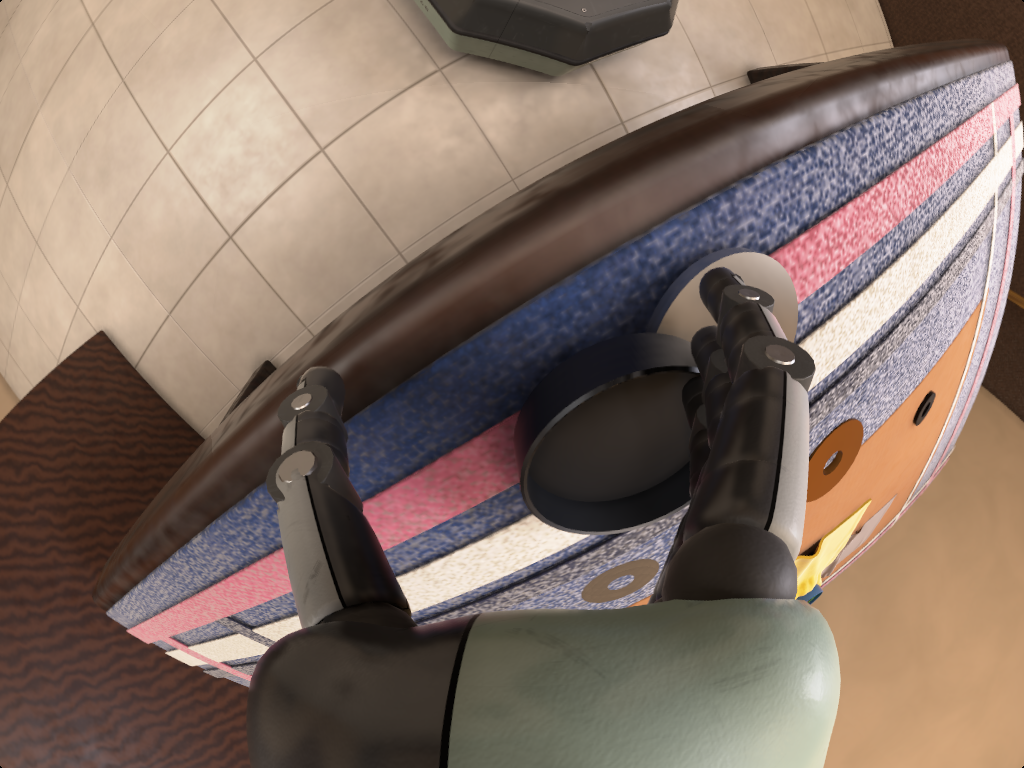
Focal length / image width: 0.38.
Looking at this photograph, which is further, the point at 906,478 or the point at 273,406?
the point at 906,478

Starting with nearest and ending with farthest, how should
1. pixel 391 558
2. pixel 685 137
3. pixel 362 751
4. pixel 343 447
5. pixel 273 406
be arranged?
pixel 362 751
pixel 343 447
pixel 685 137
pixel 273 406
pixel 391 558

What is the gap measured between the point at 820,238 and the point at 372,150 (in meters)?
0.808

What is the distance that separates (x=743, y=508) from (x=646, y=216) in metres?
0.140

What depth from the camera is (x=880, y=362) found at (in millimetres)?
224

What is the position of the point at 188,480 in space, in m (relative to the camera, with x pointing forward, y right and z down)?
(0.185, -0.213, 0.063)

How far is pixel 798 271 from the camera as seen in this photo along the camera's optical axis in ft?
0.528

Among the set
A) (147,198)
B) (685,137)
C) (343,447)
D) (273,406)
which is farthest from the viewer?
(147,198)

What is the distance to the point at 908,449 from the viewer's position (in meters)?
0.379

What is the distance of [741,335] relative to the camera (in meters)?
0.080

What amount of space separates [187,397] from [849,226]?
136.3cm

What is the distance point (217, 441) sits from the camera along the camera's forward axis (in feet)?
0.625

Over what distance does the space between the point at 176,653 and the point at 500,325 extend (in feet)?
2.113

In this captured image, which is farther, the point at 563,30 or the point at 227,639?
the point at 563,30

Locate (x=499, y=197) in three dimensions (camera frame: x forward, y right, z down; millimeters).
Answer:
(781, -28, -411)

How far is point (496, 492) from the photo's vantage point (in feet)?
0.652

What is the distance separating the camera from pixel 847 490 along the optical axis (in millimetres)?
354

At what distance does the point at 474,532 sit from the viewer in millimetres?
222

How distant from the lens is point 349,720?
2.4 centimetres

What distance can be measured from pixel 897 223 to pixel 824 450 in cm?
20.9

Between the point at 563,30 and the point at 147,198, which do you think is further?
the point at 147,198

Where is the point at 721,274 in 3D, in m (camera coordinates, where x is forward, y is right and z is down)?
(0.108, 0.068, -0.035)
